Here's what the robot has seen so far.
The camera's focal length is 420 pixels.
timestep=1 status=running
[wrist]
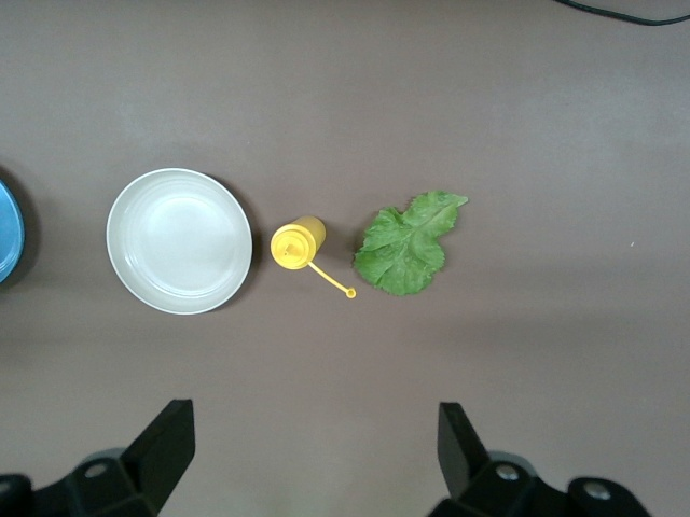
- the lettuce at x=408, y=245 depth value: 22 in
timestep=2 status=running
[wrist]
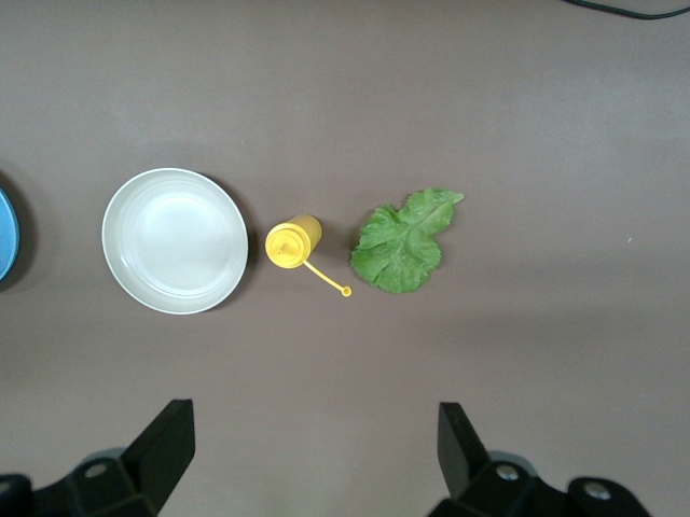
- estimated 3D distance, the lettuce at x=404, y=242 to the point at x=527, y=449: 15 in
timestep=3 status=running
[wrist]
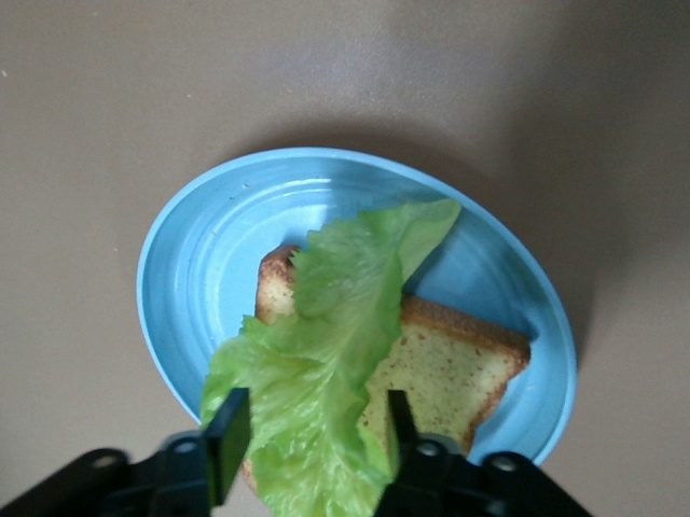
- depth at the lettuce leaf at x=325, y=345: 6 in
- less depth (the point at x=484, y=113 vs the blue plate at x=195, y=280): The point at x=484, y=113
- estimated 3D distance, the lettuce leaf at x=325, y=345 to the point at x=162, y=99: 5 in
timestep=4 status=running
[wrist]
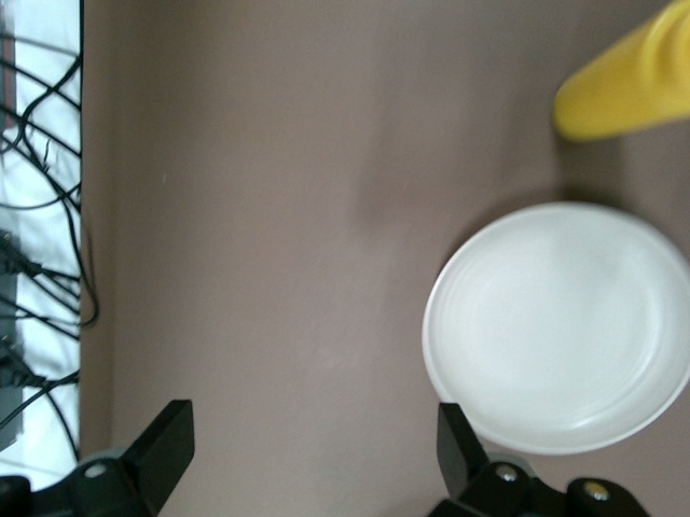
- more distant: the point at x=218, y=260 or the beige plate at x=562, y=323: The point at x=218, y=260
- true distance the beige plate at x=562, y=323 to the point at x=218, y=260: 12 in
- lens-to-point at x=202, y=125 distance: 14 in
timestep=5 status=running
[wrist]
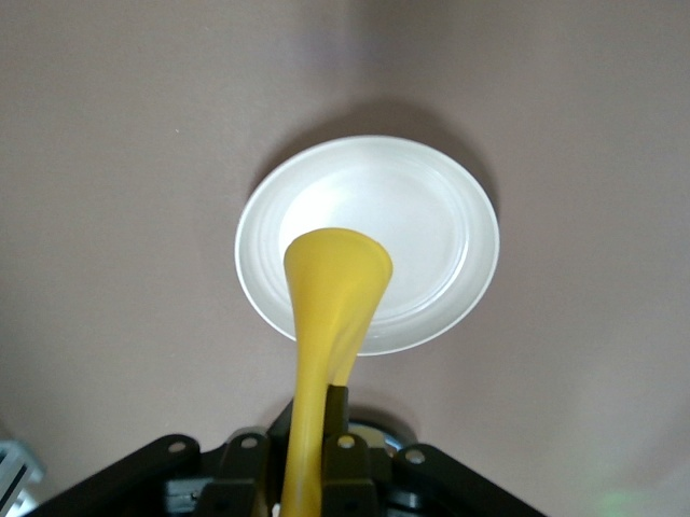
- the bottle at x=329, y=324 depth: 5 in
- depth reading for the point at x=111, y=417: 19 in
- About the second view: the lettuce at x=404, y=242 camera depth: 22 in
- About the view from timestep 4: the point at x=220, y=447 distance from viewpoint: 17 in
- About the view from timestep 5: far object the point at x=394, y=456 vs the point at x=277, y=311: The point at x=277, y=311
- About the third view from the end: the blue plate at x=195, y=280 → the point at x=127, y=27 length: 5 in
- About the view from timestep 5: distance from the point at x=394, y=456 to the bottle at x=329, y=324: 2 in
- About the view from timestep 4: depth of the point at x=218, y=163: 14 in
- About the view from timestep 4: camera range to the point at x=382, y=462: 16 in
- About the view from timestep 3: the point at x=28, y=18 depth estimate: 7 in
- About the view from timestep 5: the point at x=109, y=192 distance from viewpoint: 12 in
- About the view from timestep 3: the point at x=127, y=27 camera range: 7 in
